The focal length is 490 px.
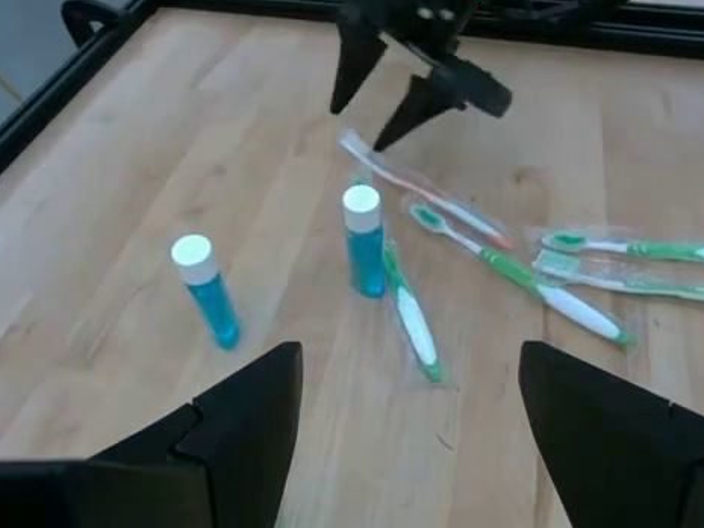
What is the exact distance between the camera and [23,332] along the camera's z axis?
35.6cm

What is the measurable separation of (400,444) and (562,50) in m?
0.47

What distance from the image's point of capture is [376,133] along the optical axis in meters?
0.47

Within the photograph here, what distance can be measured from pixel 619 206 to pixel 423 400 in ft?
0.78

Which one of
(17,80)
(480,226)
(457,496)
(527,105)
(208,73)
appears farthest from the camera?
(17,80)

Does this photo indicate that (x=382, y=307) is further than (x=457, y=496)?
Yes

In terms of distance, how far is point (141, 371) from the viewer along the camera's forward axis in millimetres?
334

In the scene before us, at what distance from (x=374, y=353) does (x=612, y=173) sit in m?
0.27

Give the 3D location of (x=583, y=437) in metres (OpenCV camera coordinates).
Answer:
(0.038, 0.029, 0.079)

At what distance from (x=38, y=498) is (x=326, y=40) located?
1.952 ft

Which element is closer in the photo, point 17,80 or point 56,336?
point 56,336

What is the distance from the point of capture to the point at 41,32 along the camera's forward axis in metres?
2.26

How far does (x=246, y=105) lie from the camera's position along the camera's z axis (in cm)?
50.1

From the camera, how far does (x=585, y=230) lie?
0.39 m

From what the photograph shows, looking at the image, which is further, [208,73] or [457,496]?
[208,73]

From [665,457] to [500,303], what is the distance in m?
0.30

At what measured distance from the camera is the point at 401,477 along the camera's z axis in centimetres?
28.5

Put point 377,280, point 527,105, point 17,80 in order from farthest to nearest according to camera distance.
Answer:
point 17,80
point 527,105
point 377,280

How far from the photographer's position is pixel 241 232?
402 millimetres

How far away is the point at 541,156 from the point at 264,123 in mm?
263

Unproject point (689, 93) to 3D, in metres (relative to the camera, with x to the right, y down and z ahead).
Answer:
(0.339, -0.172, 0.482)

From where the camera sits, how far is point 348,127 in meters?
0.47

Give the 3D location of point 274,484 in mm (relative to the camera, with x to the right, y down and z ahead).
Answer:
(-13, 39, 85)
